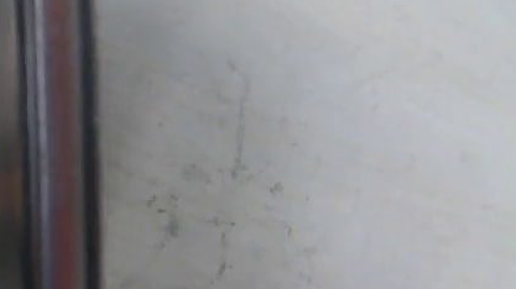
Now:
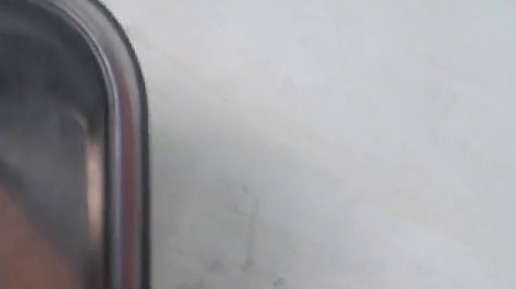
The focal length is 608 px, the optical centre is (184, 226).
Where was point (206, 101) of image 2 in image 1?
out of view
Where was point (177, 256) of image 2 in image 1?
[143, 160]
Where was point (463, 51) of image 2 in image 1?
out of view
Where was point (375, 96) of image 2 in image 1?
out of view
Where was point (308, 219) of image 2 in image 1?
[314, 104]
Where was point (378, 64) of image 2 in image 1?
out of view
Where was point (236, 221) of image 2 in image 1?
[219, 111]
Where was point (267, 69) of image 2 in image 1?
out of view
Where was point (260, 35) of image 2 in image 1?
out of view
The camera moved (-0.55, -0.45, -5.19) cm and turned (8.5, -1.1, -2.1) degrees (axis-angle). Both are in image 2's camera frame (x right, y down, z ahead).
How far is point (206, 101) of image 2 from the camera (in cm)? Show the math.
In image 1: out of view, so can't triangulate
Depth by eye ≈ 23.3 cm
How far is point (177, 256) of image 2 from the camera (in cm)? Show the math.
In image 1: (143, 160)
Lens distortion: small
Corrected for the turn = (143, 160) rotated by (-8.5, 1.1, 2.1) degrees = (156, 249)
Parallax in x = 156 - 177 = -21 px
Pixels from centre = 156 - 184 = -28 px
Depth = (focal length × move right - pixels from centre × move ahead) / parallax = (608 × (-0.55) - (-28) × (-5.19)) / (-21) = (-334.4 - 145.32) / (-21) = -479.72 / (-21) = 22.8 cm
